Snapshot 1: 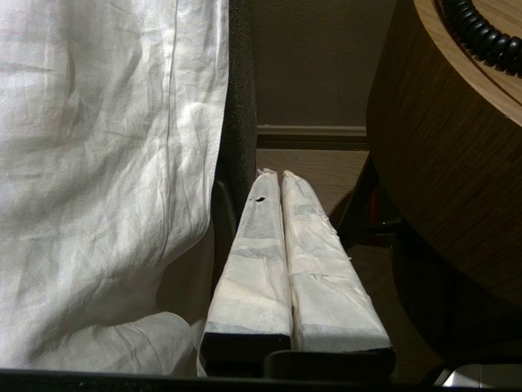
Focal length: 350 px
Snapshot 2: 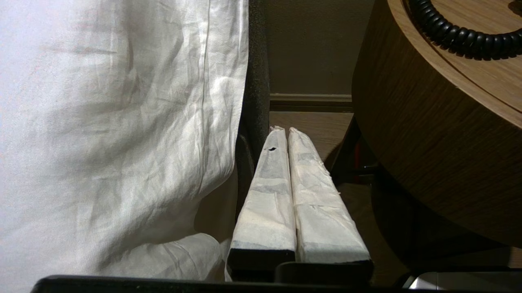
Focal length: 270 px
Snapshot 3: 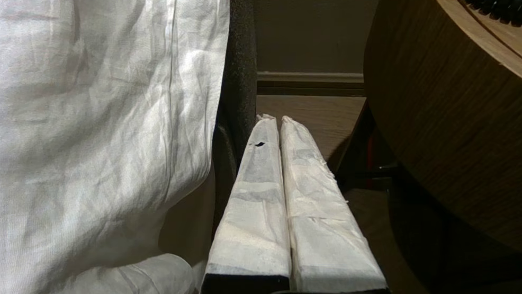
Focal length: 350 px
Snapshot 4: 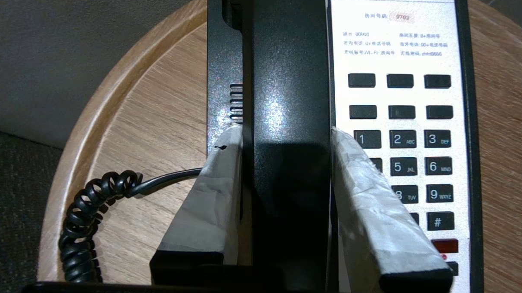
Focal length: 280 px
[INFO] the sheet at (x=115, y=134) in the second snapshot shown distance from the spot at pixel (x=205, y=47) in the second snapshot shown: 112 mm
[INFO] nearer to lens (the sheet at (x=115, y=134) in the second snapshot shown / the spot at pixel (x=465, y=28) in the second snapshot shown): the sheet at (x=115, y=134) in the second snapshot shown
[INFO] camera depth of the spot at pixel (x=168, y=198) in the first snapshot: 206 mm
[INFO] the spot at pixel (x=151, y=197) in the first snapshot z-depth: 197 mm
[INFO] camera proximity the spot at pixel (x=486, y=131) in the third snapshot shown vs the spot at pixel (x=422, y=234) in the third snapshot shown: the spot at pixel (x=486, y=131) in the third snapshot shown
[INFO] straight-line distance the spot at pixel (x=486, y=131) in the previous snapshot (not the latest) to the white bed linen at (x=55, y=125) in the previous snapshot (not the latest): 252 mm
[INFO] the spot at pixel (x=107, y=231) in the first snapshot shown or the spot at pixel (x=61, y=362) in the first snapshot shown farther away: the spot at pixel (x=107, y=231) in the first snapshot shown
